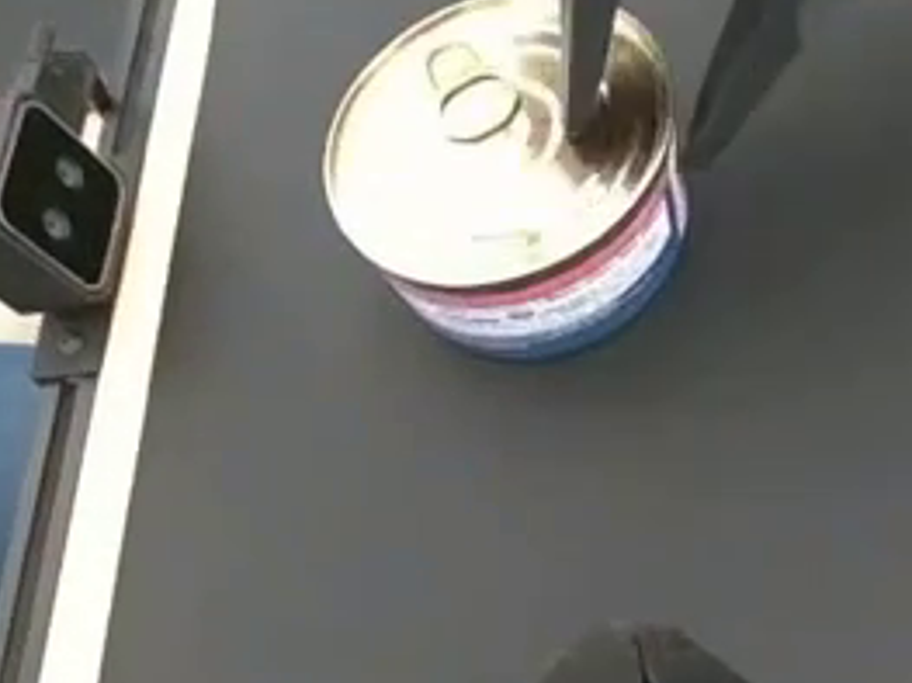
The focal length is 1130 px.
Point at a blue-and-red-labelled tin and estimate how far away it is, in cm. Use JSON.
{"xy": [514, 227], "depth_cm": 25.3}
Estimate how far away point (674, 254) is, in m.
0.284
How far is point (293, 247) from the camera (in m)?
0.325
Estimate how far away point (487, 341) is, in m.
0.280
